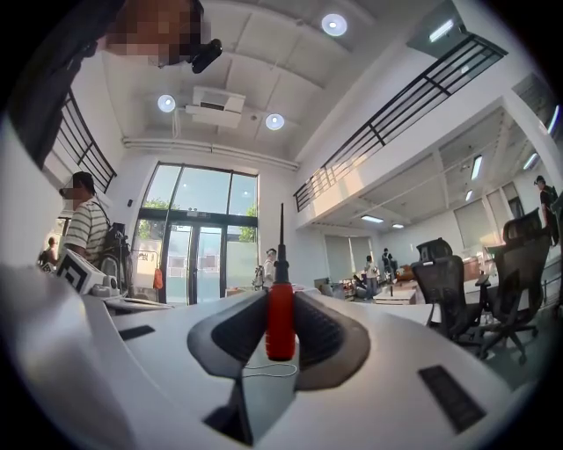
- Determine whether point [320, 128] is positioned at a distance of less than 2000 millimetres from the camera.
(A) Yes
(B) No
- (B) No
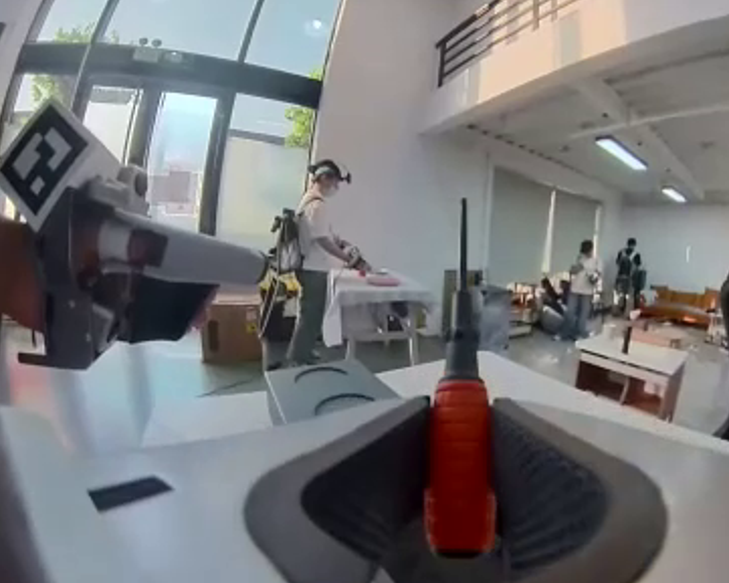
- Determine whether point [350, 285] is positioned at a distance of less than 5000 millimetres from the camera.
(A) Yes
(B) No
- (A) Yes
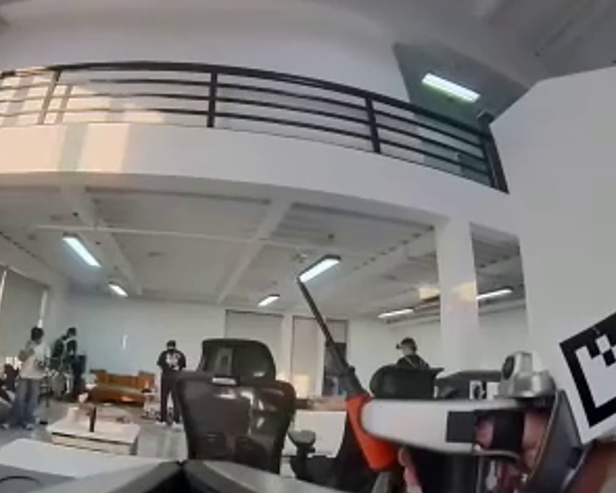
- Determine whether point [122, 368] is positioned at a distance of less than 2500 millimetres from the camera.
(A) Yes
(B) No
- (B) No
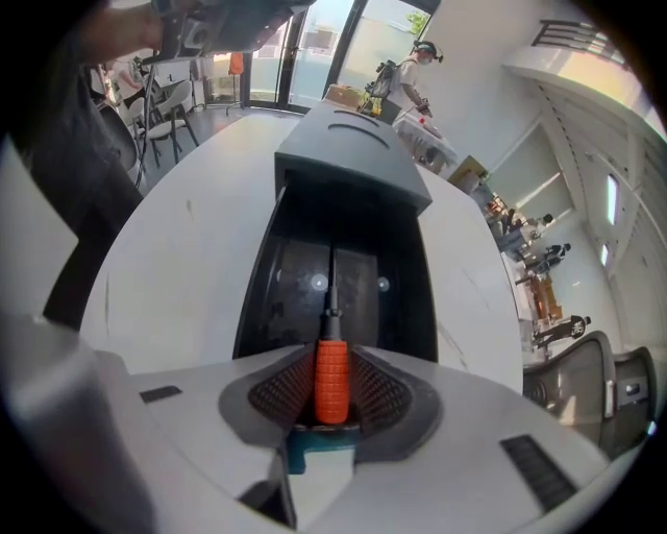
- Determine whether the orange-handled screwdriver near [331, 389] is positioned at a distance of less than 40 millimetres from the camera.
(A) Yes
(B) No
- (B) No
